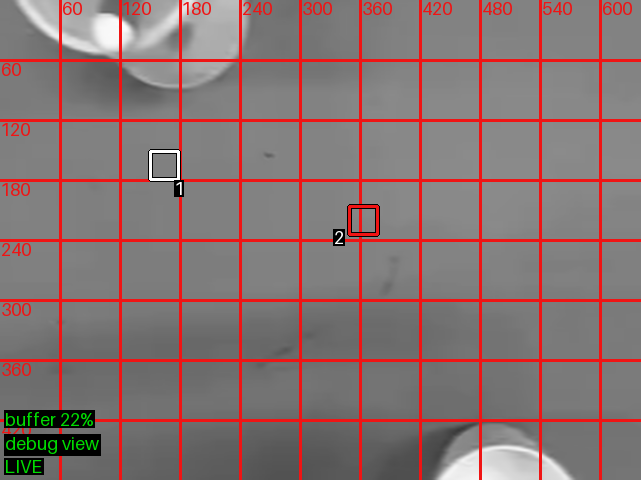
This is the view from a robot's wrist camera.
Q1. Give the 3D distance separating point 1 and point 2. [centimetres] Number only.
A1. 11.8

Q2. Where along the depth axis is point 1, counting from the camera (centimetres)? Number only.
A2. 44.2

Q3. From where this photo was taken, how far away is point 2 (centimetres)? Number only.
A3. 42.5

